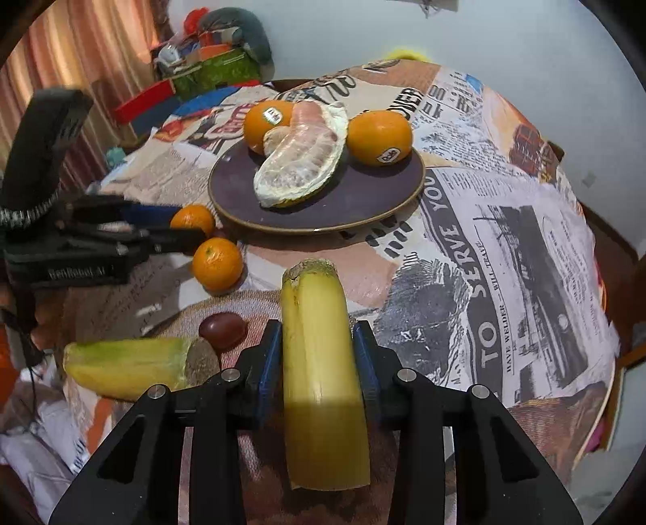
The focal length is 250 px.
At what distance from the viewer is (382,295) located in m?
0.142

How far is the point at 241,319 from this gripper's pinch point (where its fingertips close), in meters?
0.043

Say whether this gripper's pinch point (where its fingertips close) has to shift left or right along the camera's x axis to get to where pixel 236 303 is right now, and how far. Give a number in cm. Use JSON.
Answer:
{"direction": "left", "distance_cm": 5.0}

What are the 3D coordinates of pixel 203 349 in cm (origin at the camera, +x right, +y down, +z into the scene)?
(-5.5, 4.0, 11.0)

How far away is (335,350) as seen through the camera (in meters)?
0.100

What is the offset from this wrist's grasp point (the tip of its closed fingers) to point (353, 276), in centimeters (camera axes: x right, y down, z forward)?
(2.1, -3.1, 2.2)

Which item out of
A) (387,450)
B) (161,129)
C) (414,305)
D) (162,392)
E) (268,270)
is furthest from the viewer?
(161,129)

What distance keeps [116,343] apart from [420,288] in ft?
0.602

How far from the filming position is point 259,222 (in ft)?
0.553

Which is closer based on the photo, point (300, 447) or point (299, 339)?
point (300, 447)

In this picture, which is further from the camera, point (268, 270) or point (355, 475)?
point (268, 270)

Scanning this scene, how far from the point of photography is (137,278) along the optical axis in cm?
16.2

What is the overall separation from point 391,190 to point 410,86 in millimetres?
341

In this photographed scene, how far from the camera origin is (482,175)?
20.1cm

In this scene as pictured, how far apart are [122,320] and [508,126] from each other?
0.626m

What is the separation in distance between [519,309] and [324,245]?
15.1 centimetres

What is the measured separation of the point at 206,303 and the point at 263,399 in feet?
0.314

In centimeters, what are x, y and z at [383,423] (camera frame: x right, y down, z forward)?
(2.0, 4.6, 6.2)

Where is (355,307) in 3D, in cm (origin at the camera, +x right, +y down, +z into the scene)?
(2.3, 2.3, 14.0)

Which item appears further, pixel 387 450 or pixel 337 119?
pixel 337 119

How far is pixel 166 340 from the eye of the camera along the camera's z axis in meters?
0.105

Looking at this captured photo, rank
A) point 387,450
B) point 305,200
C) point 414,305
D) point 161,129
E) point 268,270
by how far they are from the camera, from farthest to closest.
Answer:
point 161,129 > point 305,200 > point 268,270 > point 414,305 > point 387,450

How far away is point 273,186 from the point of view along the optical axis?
0.579 feet

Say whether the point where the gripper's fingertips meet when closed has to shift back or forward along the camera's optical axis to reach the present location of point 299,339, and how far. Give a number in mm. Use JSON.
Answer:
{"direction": "back", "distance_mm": 26}

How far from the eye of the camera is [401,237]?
0.168 metres

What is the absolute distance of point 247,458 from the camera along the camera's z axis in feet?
0.305

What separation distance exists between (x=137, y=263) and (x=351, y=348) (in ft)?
0.394
